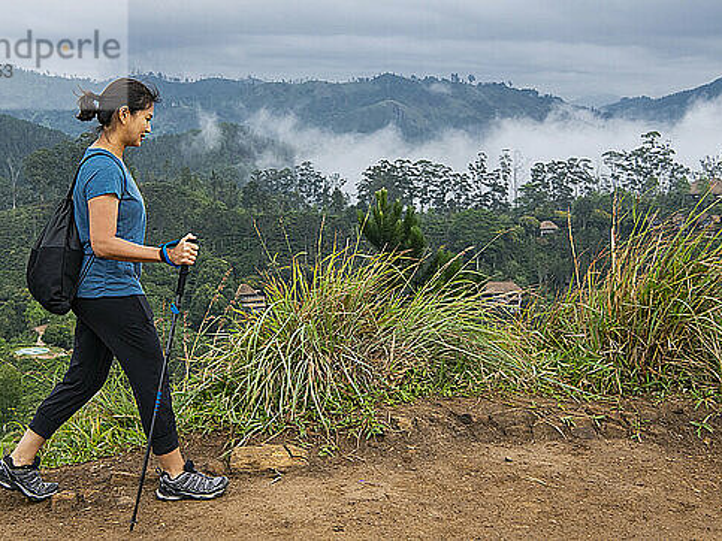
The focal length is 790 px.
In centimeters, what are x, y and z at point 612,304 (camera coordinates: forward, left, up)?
(429, -137, -18)

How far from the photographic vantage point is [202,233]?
48.8 metres

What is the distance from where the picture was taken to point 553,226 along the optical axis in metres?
47.5

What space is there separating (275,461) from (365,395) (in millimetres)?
646

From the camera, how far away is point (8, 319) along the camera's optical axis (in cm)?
3748

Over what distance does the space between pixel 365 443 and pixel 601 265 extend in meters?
2.12

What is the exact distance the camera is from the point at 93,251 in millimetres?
2674

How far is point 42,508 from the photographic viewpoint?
9.52ft

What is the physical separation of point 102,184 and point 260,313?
4.94ft

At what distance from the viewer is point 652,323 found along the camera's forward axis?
4093mm

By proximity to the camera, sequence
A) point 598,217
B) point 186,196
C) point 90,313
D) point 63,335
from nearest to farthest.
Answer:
point 90,313, point 63,335, point 598,217, point 186,196

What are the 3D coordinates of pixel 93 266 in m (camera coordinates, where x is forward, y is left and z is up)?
(2.71, 0.93, 0.01)

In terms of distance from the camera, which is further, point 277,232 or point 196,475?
point 277,232

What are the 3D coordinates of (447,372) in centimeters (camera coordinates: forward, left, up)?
(417, -46, -54)

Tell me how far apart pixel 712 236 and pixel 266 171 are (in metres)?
64.0

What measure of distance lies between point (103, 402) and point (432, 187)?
54.0 meters

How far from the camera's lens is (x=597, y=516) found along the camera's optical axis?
111 inches

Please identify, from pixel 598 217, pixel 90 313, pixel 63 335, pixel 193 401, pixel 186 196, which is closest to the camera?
pixel 90 313

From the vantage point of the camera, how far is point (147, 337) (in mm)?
2772

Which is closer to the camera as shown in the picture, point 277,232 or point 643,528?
point 643,528

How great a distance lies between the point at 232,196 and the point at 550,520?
2200 inches

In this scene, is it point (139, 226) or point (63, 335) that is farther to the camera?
point (63, 335)

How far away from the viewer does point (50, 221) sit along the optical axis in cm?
279
